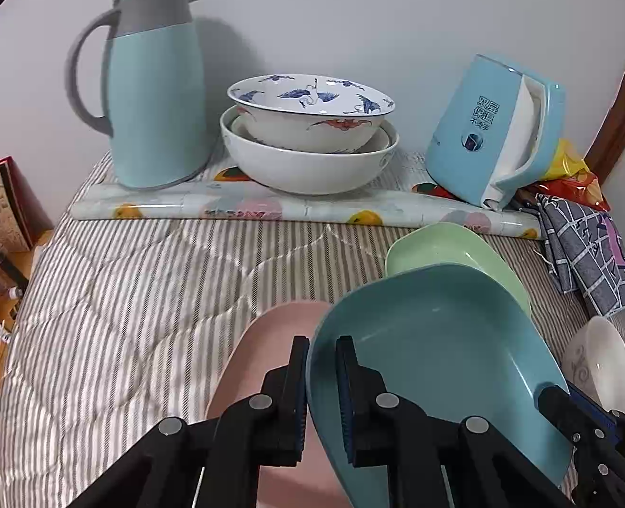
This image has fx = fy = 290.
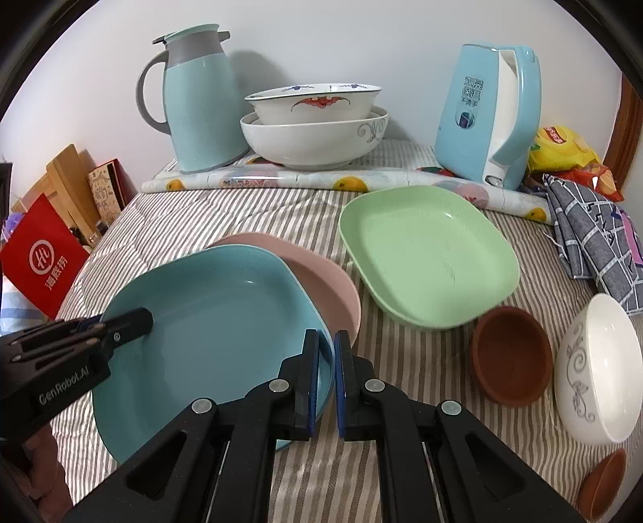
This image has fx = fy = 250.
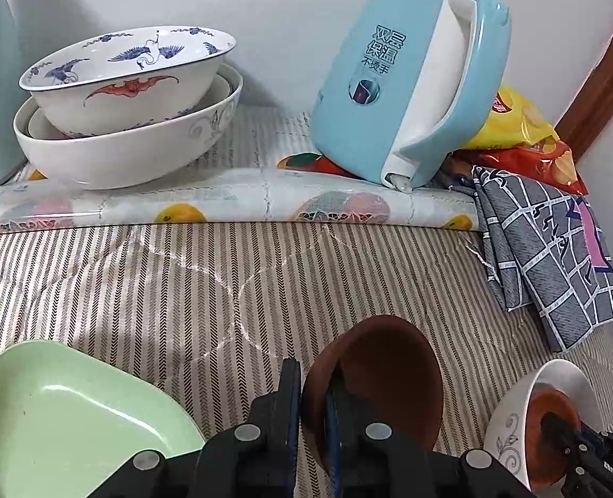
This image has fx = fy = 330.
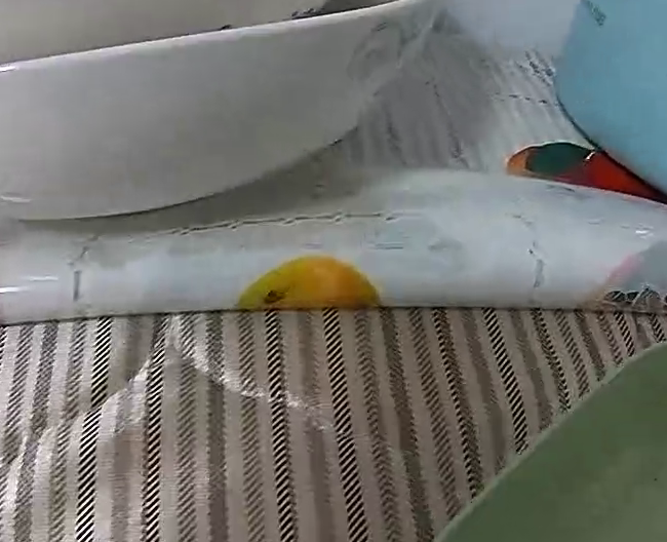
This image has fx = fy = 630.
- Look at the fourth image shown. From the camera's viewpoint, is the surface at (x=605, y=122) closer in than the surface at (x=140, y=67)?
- No
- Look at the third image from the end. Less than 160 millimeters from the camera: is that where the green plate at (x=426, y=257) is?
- No
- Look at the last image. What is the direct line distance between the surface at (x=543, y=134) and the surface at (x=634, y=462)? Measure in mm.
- About 158 millimeters
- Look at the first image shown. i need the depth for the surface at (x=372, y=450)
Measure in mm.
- About 64 millimeters
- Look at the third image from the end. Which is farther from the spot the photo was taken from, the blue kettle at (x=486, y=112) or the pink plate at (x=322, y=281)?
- The blue kettle
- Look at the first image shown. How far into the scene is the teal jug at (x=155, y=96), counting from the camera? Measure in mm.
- About 230 millimeters
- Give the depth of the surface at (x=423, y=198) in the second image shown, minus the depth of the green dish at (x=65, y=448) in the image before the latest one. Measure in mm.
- 119 millimeters
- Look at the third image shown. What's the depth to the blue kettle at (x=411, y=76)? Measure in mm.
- About 225 millimeters
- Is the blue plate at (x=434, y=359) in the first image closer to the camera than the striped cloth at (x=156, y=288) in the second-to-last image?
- Yes
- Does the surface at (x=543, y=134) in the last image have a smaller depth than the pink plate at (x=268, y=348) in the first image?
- No
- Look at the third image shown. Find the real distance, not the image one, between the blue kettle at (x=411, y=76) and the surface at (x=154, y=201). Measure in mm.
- About 216 millimeters
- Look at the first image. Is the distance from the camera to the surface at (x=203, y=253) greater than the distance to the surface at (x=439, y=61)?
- No
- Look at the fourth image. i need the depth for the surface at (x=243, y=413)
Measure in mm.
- About 154 millimeters
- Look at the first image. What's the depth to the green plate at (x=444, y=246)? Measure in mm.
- About 283 millimeters
